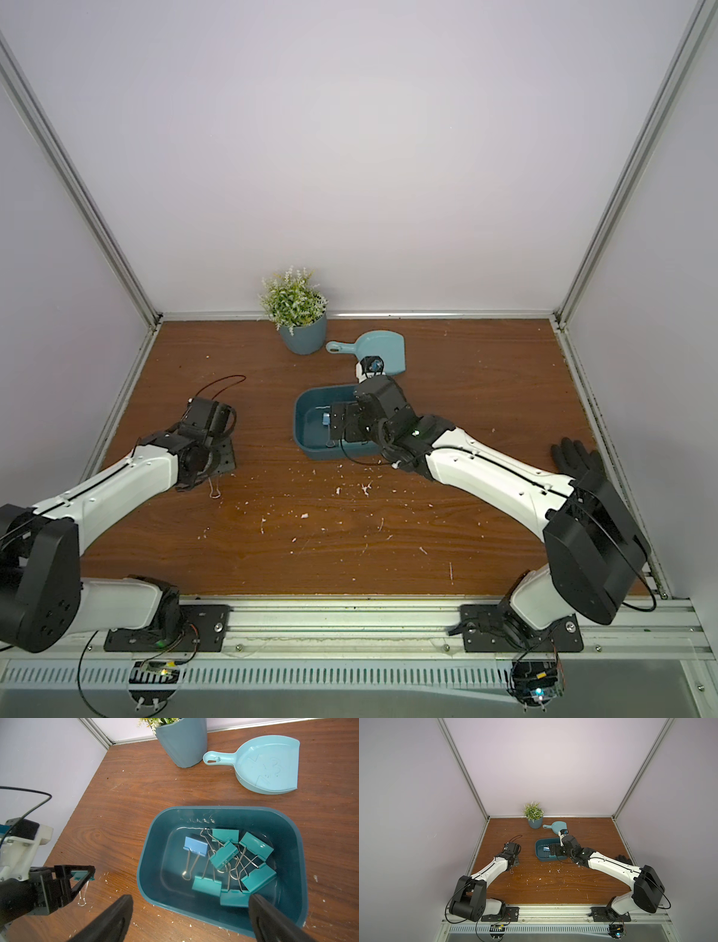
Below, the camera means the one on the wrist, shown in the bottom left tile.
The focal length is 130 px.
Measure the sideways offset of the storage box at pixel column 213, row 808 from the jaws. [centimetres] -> Right 5.3 cm
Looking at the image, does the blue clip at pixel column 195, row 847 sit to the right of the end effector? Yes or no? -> Yes
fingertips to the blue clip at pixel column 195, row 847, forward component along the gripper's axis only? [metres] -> Approx. 0.158 m
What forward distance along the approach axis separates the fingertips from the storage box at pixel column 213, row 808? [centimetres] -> Approx. 15.3 cm
